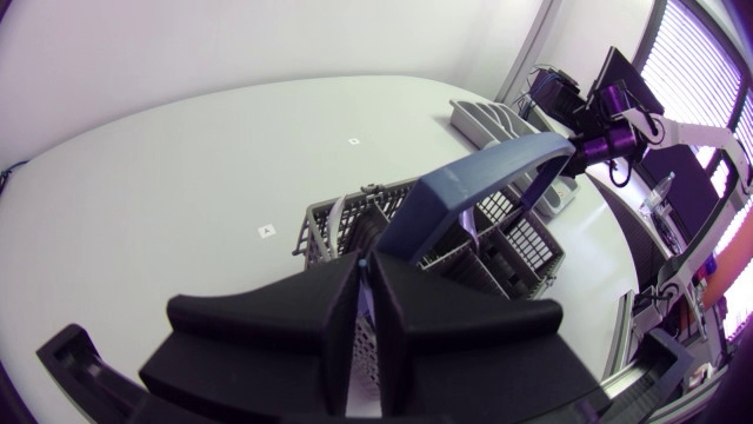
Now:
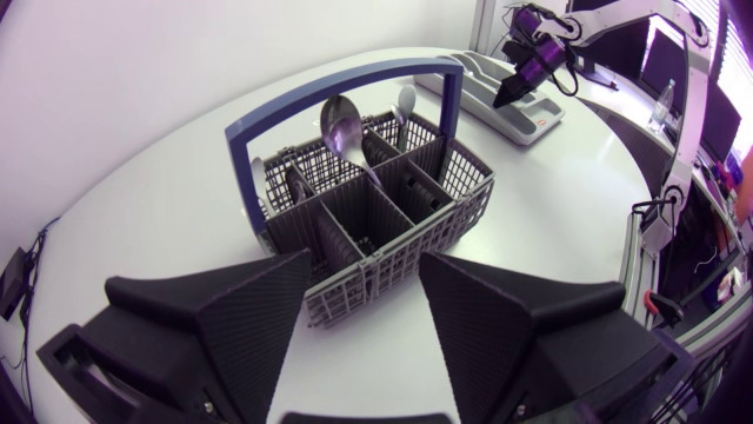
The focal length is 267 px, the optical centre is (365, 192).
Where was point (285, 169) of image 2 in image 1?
[363, 210]
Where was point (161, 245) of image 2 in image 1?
[144, 246]
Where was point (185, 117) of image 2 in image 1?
[197, 86]
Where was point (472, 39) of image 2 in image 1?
[501, 91]
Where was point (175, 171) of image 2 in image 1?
[175, 150]
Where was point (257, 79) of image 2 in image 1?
[287, 69]
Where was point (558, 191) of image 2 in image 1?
[571, 267]
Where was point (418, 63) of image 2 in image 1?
[565, 143]
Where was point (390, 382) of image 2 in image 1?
out of view
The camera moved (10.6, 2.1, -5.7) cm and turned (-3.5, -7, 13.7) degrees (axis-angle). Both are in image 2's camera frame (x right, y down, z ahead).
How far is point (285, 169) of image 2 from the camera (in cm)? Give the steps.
Same point in image 1: (363, 210)
Lens distortion: small
Corrected for the turn = (363, 210) rotated by (3.5, 7, -13.7) degrees = (398, 190)
Shift in x = 398 - 285 = 113 px
Pixels from centre = 398 - 365 = 33 px
Depth = (focal length * move right - pixels from centre * move ahead) / shift = (267 * 10.6 - 33 * (-5.7)) / 113 = (2830.2 - (-188.1)) / 113 = 3018.3 / 113 = 26.7 cm
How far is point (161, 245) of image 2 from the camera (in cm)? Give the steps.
Same point in image 1: (144, 246)
Lens distortion: too large to triangulate
Estimated depth ~ 31.3 cm
